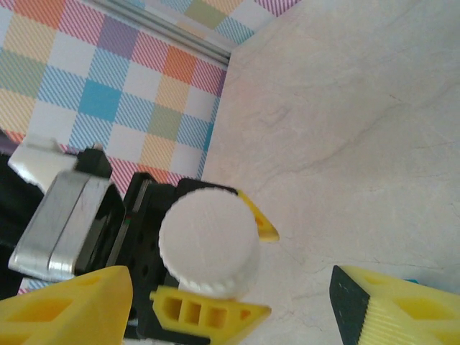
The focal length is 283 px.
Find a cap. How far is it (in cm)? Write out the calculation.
Pixel: (207, 240)
Endpoints: (198, 292), (222, 189)
Size in pixels = √((222 - 198)² + (292 - 189)²) = 106 px
Real size ≈ 4.3 cm
Depth = focal length × real size / size in pixels = 283 × 4.3 / 106 = 11.5 cm
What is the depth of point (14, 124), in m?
0.633
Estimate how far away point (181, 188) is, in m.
0.182
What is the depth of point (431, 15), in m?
0.318
